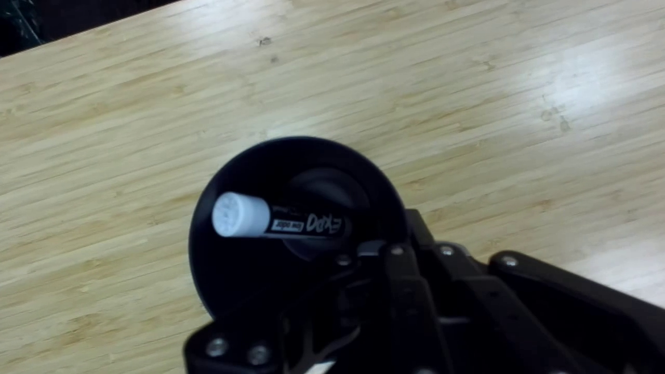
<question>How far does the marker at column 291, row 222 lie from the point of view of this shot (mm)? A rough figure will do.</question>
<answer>~185 mm</answer>
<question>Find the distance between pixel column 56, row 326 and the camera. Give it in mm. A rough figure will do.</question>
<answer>~278 mm</answer>
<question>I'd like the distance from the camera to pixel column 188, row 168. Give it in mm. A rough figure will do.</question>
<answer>~270 mm</answer>
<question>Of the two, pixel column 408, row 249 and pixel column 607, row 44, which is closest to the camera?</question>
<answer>pixel column 408, row 249</answer>
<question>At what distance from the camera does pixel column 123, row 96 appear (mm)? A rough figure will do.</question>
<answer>~267 mm</answer>
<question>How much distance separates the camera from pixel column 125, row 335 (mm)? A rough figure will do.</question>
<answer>~277 mm</answer>
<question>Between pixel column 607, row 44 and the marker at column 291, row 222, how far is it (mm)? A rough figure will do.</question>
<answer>~250 mm</answer>
